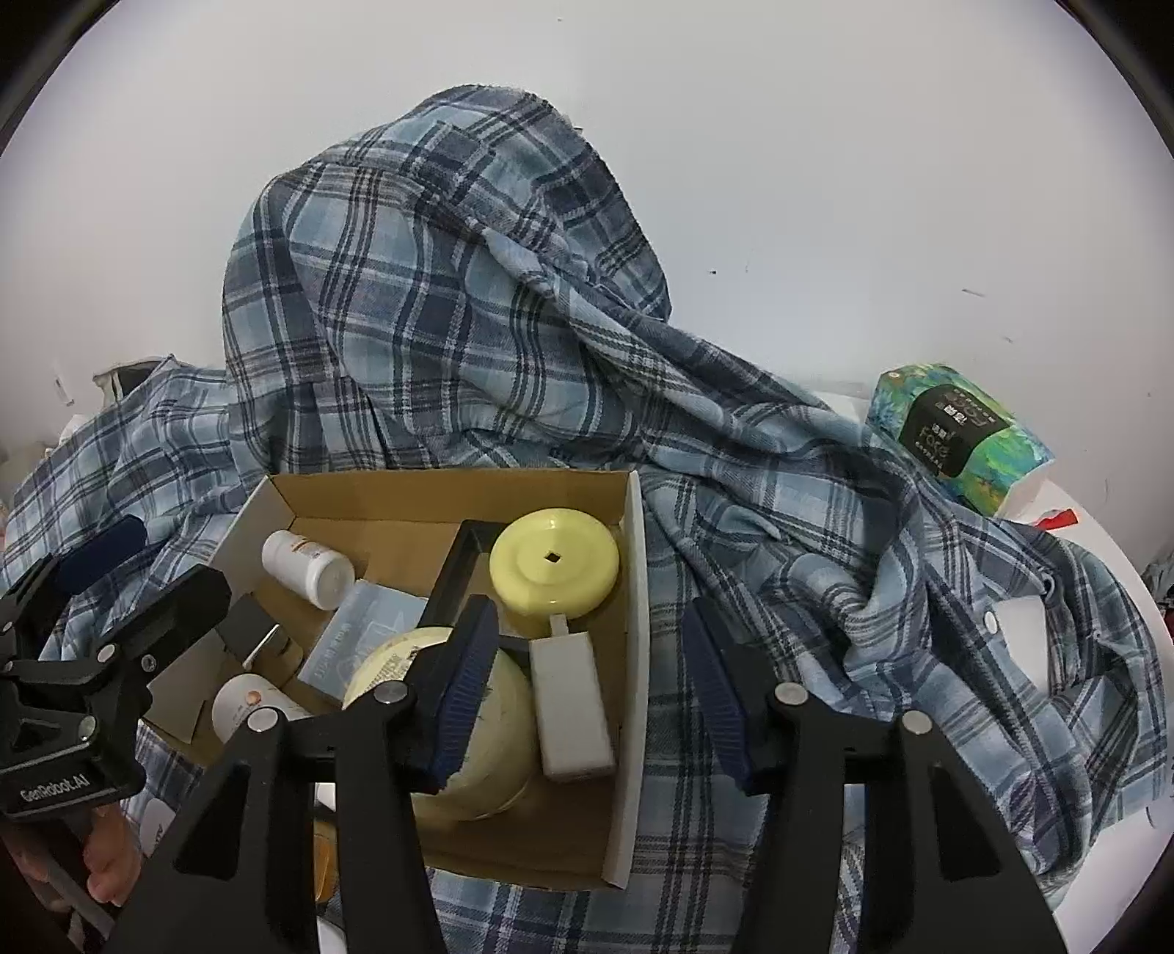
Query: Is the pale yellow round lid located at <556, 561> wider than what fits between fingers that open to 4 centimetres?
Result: yes
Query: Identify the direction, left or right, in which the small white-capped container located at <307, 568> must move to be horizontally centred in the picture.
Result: right
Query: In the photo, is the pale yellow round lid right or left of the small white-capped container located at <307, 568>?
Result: right
